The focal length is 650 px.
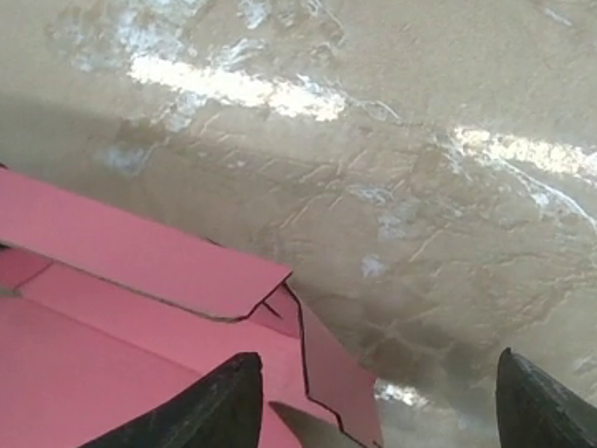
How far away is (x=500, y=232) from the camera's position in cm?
23.3

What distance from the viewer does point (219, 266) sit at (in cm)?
14.2

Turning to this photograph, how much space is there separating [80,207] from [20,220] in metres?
0.015

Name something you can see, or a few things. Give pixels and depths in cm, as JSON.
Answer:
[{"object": "box", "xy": [40, 367], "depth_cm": 24.6}]

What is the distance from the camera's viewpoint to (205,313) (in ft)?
0.435

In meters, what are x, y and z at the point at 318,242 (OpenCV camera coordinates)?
(0.008, 0.007, 0.253)

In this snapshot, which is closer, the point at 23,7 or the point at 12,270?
the point at 12,270

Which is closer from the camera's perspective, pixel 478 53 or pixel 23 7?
pixel 478 53

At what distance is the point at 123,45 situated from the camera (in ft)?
0.922

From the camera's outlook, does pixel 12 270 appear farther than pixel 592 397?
Yes

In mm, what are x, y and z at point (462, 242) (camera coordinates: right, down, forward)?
(61, 7, 237)

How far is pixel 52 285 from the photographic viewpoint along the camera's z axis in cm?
26.1

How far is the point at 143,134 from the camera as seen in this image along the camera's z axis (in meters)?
0.277

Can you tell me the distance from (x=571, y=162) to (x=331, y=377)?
11.5 cm

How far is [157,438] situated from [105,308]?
0.167 m

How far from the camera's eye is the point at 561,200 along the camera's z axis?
0.743 ft

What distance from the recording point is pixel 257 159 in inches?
10.32

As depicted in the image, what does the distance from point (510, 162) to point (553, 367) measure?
0.077m
